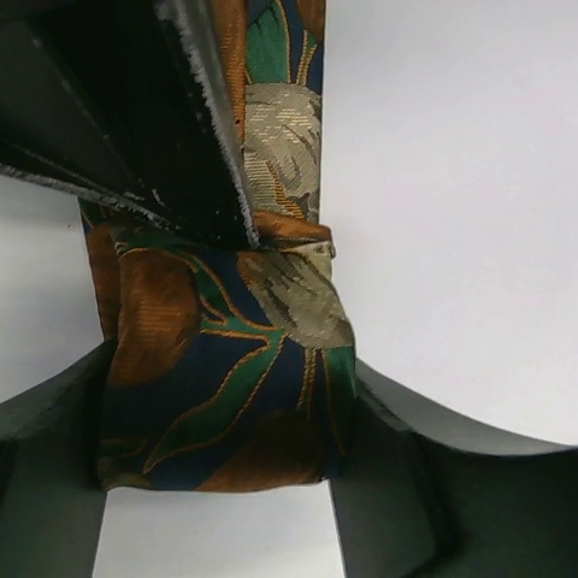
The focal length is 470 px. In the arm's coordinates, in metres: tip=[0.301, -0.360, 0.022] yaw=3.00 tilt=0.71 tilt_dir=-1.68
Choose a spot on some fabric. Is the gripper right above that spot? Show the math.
Fabric: at (229, 394)
Spot straight below the gripper: (214, 350)
Error right in the image ≈ 0.005 m
Error up in the image ≈ 0.003 m
Image right, in the arm's axes = (cos(yaw), sin(yaw)) = (cos(3.00), sin(3.00)) = (-0.990, 0.141)
Image up, in the arm's axes = (-sin(yaw), cos(yaw)) = (-0.141, -0.990)
Move = error right · image right + error up · image up = 0.005 · (-0.990, 0.141) + 0.003 · (-0.141, -0.990) = (-0.005, -0.002) m
Goal = tip + move = (0.301, -0.360) + (-0.005, -0.002) = (0.296, -0.362) m
Length of the move = √((-0.005)² + (-0.002)²) = 0.005 m
Lined up (within 0.02 m)? 0.005 < 0.02, so yes
